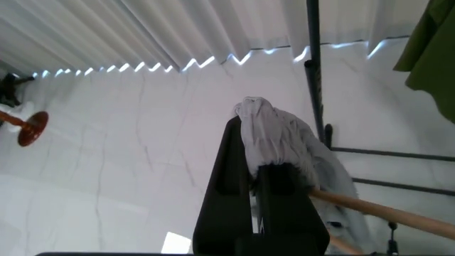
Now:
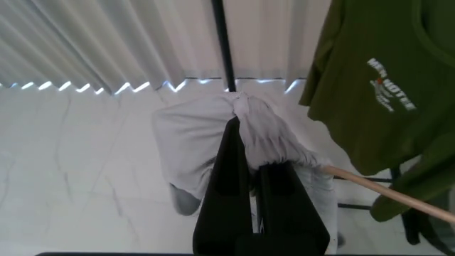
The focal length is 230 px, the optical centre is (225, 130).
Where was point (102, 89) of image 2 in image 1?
[171, 67]
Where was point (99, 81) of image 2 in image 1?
[169, 59]
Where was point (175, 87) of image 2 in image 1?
[240, 59]
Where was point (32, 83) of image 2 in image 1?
[114, 66]
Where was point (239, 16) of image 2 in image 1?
out of view
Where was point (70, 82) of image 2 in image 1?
[143, 63]
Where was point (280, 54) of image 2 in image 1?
[364, 10]
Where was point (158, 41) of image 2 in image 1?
[223, 12]
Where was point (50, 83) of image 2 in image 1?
[127, 65]
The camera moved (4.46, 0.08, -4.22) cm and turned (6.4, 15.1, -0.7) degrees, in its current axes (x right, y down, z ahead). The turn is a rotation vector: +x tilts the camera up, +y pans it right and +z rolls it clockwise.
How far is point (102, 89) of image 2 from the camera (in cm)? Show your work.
Match in image 1: (171, 67)
Lens distortion: small
Without the rotation = (171, 67) rotated by (-6.4, -15.1, 0.7) degrees = (104, 88)
Parallax in x = 104 - 102 = 2 px, too small to triangulate
Depth ≈ 180.5 cm
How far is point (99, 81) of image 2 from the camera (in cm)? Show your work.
Match in image 1: (169, 59)
Lens distortion: small
Without the rotation = (169, 59) rotated by (-6.4, -15.1, 0.7) degrees = (102, 79)
Parallax in x = 102 - 99 = 3 px, too small to triangulate
Depth ≈ 167.7 cm
